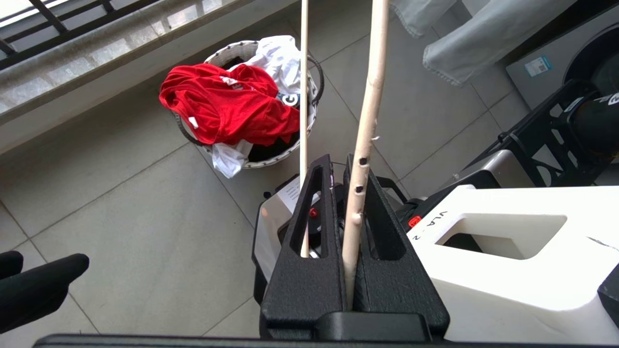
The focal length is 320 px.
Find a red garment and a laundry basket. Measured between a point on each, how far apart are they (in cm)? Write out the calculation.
Red garment: pixel (218, 95), depth ≈ 83.1 cm
Laundry basket: pixel (242, 50), depth ≈ 91.2 cm
Offset in the image plane ≈ 16.2 cm
Depth offset = 91.2 - 83.1 = 8.1 cm
Straight-line distance = sqrt(offset in the image plane^2 + depth offset^2) = sqrt(16.2^2 + 8.1^2) = 18.1 cm
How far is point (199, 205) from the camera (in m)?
1.153
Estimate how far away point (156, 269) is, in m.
1.102
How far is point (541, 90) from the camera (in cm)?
144.2
